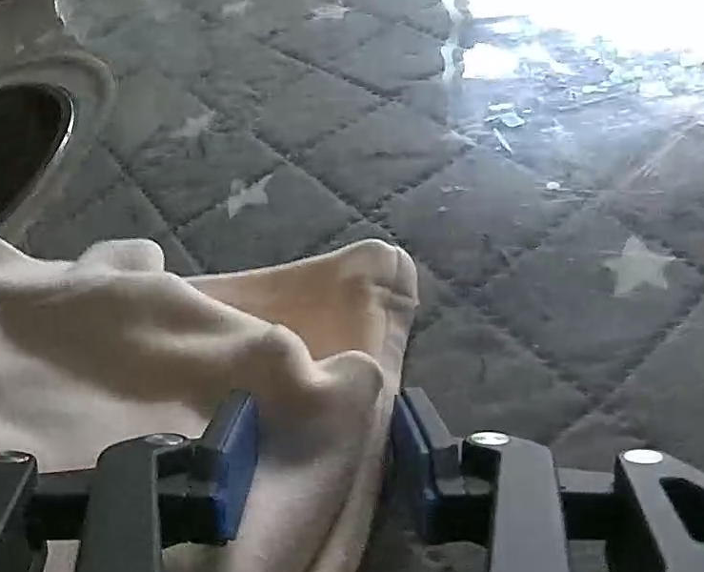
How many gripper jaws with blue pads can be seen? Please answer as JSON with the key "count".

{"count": 2}

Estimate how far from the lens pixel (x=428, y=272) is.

about 213 mm

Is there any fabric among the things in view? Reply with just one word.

Yes

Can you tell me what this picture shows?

A robot gripper's two jaws are positioned around the edge of a piece of cream cloth lying on a grey quilted-pattern surface decorated with pale stars.

